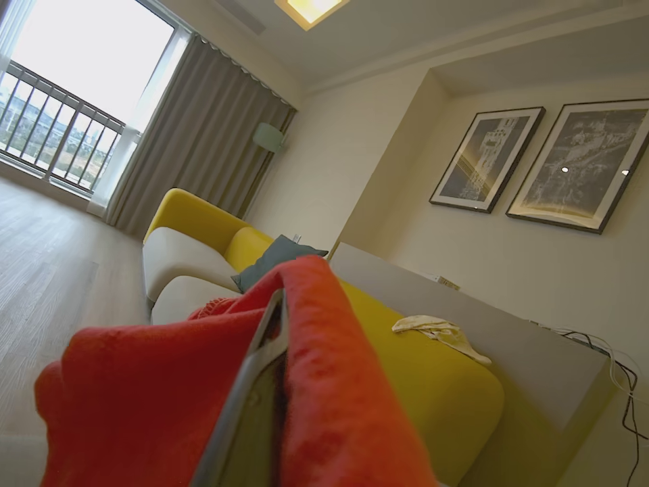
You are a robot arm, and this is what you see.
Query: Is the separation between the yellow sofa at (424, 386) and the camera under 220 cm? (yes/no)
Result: yes
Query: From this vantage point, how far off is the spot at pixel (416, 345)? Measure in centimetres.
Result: 110
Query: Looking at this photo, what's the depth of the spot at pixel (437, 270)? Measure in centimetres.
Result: 174
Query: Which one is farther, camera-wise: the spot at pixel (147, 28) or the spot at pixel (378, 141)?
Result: spot at pixel (147, 28)
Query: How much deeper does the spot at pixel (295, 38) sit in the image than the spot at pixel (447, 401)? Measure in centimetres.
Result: 183
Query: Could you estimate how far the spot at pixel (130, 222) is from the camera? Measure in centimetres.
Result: 295
